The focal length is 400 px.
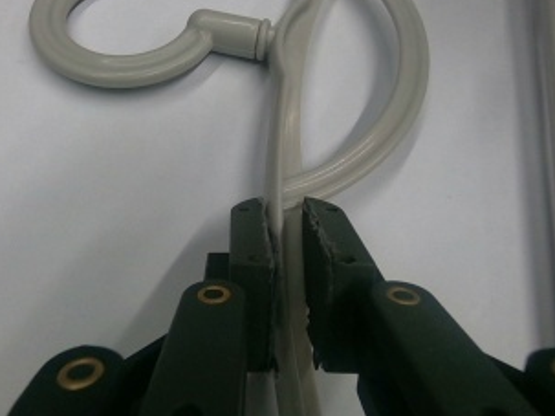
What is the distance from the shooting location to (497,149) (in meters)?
0.141

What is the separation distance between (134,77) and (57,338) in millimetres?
80

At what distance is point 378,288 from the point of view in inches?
2.75

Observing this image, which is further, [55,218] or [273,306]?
[55,218]

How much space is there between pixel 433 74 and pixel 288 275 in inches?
4.13

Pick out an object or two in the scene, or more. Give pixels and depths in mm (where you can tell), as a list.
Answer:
- hook (127, 61): 126 mm
- hanger (292, 153)

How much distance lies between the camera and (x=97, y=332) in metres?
0.097

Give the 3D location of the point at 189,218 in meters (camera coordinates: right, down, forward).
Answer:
(-0.026, 0.003, 0.113)

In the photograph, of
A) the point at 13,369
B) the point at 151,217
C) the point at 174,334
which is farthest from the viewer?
the point at 151,217

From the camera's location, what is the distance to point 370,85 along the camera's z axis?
0.473 ft

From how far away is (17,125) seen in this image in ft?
0.383

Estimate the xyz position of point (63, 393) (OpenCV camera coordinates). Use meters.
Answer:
(-0.028, 0.024, 0.050)

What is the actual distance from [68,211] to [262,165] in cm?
5.9

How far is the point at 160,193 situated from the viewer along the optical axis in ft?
0.378

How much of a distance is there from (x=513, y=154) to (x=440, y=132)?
0.085ft

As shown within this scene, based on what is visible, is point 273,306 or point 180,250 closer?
point 273,306

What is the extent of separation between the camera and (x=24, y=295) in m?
0.098

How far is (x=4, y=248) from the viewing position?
0.101m
